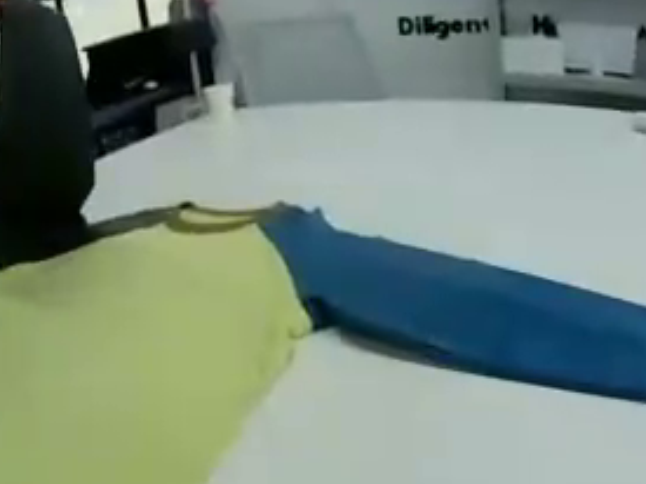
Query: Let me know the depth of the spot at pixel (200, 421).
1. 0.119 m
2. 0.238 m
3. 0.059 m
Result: 2
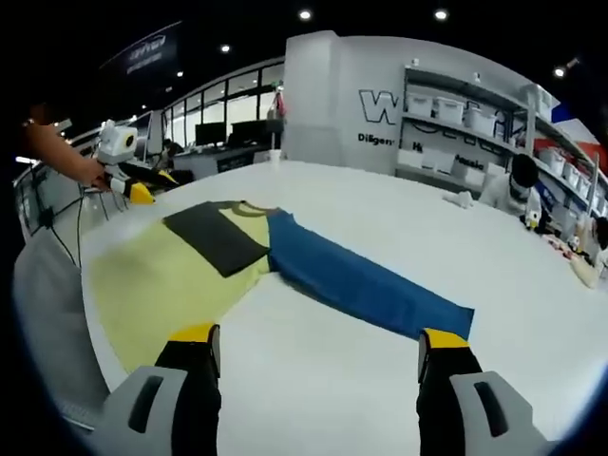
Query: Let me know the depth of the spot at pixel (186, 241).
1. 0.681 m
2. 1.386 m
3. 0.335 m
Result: 3
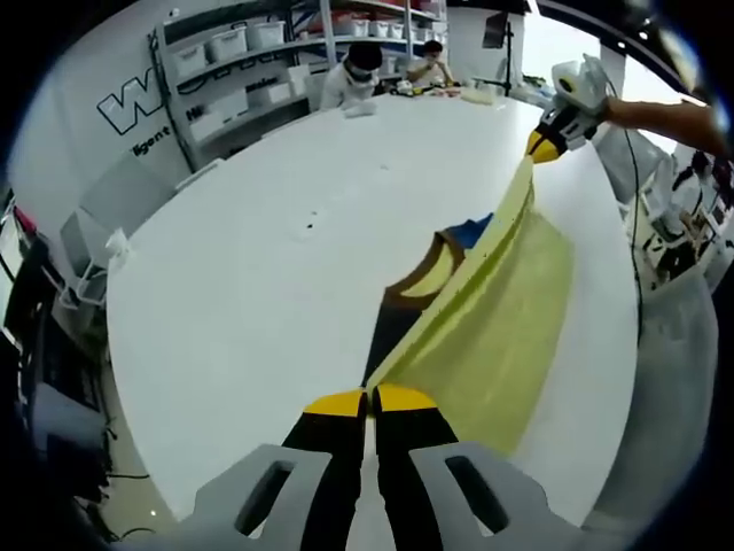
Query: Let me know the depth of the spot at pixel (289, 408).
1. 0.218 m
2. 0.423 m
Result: 1
